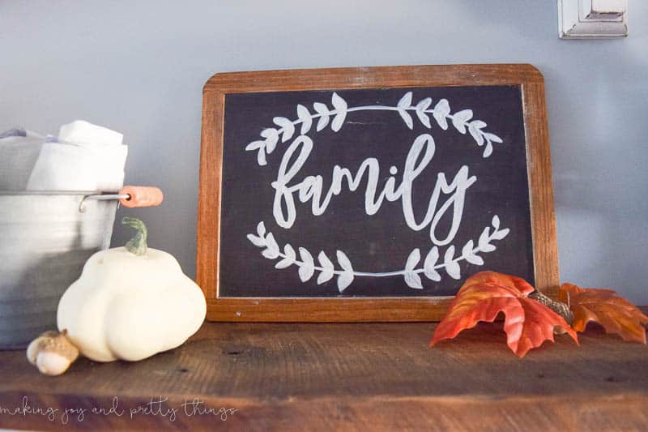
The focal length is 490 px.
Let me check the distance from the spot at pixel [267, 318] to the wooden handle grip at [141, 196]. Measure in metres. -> 0.166 m
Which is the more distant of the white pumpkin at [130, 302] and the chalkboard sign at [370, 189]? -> The chalkboard sign
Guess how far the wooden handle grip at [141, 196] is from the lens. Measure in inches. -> 17.1 in
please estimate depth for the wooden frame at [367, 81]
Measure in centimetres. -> 51.4 cm
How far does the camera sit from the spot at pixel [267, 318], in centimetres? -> 48.0 cm
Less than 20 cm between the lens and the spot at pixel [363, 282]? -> No
